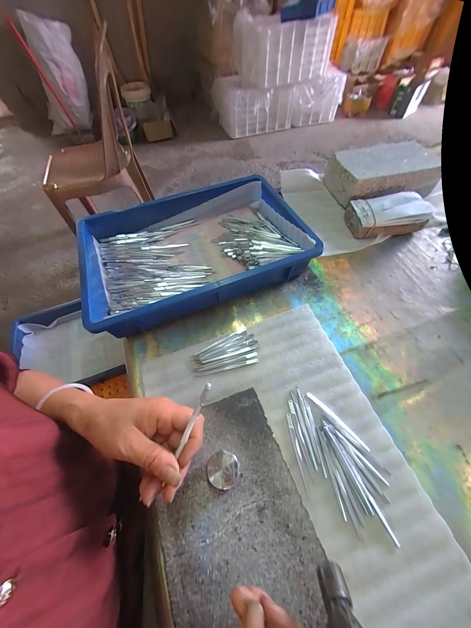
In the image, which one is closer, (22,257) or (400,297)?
(400,297)

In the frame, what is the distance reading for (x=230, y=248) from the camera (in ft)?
1.609

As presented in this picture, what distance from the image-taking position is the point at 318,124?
212.9 cm

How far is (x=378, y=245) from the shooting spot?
51.9 centimetres

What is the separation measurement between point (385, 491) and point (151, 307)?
0.406m

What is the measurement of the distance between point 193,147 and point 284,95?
85.0 cm

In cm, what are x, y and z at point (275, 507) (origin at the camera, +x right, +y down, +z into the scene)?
(4.3, 20.6, 23.5)

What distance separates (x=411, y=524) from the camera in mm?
263

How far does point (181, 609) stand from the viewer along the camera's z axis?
202 millimetres

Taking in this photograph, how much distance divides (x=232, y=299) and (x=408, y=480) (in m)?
0.368

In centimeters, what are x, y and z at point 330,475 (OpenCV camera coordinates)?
(12.4, 21.1, 28.8)

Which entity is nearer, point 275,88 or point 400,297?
point 400,297

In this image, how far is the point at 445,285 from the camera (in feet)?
1.489

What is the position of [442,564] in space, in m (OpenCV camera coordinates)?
(0.231, 0.280, 0.247)

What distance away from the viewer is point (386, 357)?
373 millimetres

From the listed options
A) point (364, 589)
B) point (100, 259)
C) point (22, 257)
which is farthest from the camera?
point (22, 257)

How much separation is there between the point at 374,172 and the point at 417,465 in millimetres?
582

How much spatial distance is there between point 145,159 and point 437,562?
2371 millimetres

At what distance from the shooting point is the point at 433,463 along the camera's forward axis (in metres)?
0.299

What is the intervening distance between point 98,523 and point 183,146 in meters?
2.371

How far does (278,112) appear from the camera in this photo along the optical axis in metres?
1.894

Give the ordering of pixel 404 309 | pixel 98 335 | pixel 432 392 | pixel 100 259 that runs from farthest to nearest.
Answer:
pixel 98 335 > pixel 100 259 > pixel 404 309 > pixel 432 392

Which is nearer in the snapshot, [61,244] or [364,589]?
[364,589]
